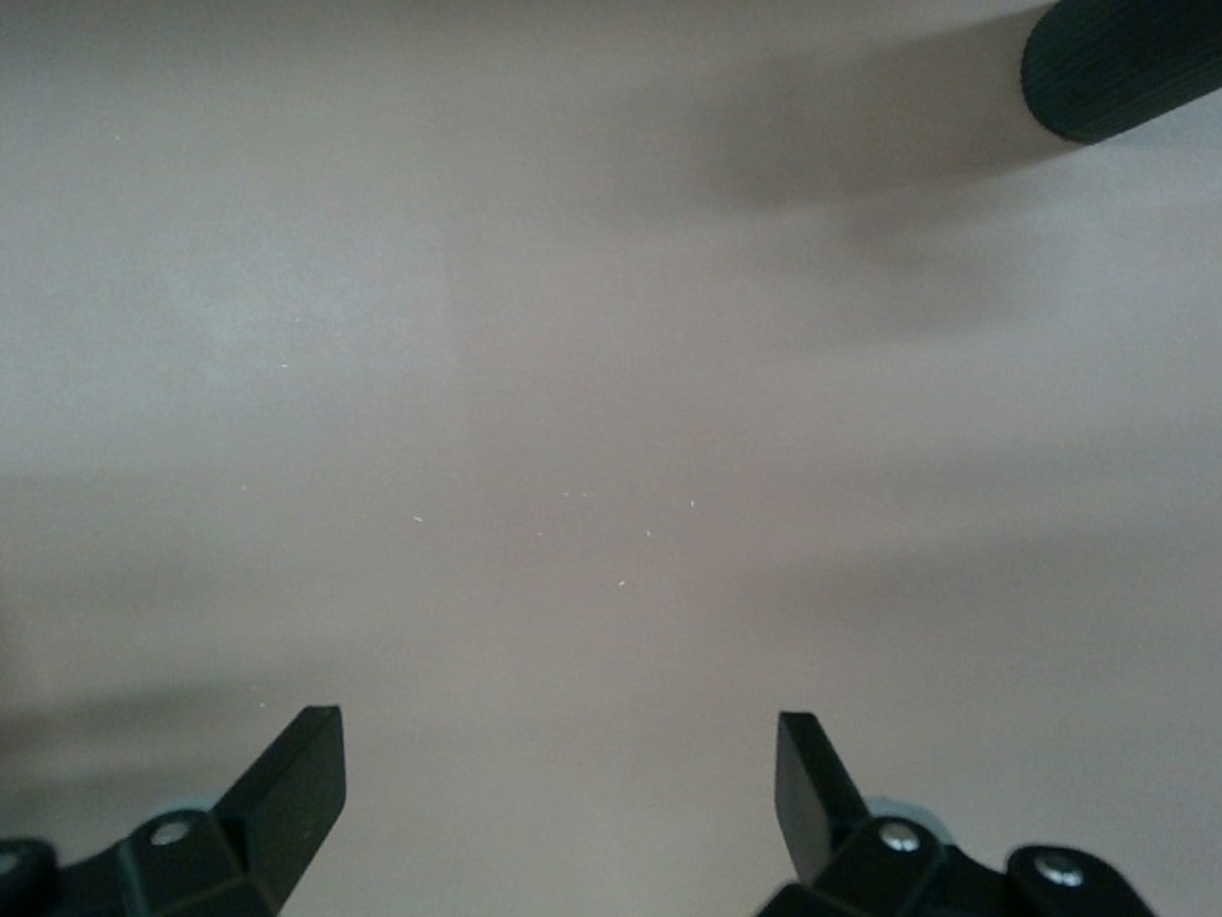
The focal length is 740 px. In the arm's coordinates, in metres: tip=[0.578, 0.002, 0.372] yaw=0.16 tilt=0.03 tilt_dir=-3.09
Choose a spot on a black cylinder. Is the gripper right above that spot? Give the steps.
Black cylinder: pixel (1110, 65)
Spot straight below the gripper: (611, 486)
Offset right in the picture ≈ 0.269 m
Offset up in the picture ≈ 0.240 m
Picture right, in the arm's axes = (cos(yaw), sin(yaw)) = (cos(0.16), sin(0.16)) = (0.987, 0.159)
Picture up, in the arm's axes = (-sin(yaw), cos(yaw)) = (-0.159, 0.987)
Move = offset right × picture right + offset up × picture up = 0.269 × (0.987, 0.159) + 0.240 × (-0.159, 0.987) = (0.227, 0.280) m
Target = tip + move = (0.578, 0.002) + (0.227, 0.280) = (0.805, 0.282) m
Length of the move = √(0.227² + 0.280²) = 0.360 m
Lined up (within 0.02 m)? 0.360 ≥ 0.02, so no
